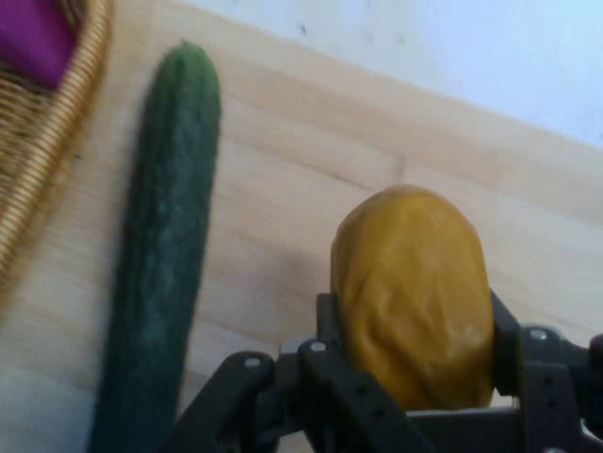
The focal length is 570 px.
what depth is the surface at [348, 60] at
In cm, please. 35 cm
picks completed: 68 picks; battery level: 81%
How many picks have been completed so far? 68 picks
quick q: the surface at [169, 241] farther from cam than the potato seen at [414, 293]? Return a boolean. true
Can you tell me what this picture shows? A black gripper holds a brownish-yellow, potato-like object above a light wooden surface, with a cucumber beside it and part of a wicker basket at the upper left.
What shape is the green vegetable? Long and cylindrical
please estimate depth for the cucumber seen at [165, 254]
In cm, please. 27 cm
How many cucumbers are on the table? One
